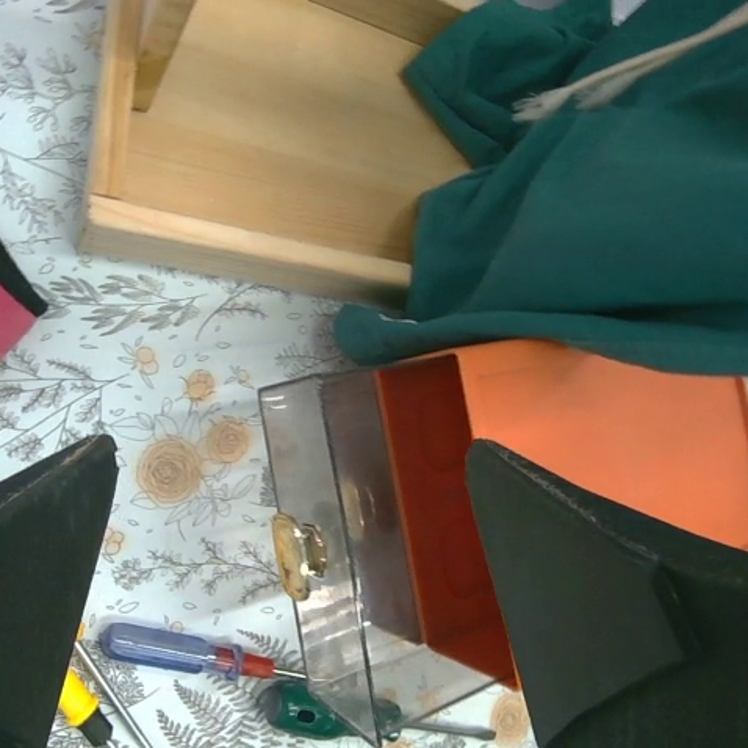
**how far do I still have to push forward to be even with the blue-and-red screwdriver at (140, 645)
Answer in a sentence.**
Only counting the approach direction, the blue-and-red screwdriver at (140, 645) is forward of the fingertip plane by 20 mm.

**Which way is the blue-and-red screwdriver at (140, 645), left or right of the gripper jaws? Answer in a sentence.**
To grasp the blue-and-red screwdriver at (140, 645), the jaws have to slide left.

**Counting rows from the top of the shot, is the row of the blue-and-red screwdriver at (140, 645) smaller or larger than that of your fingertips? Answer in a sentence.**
The row number is larger for the blue-and-red screwdriver at (140, 645).

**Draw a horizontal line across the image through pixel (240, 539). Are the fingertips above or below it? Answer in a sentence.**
In the image, the fingertips are above pixel (240, 539).

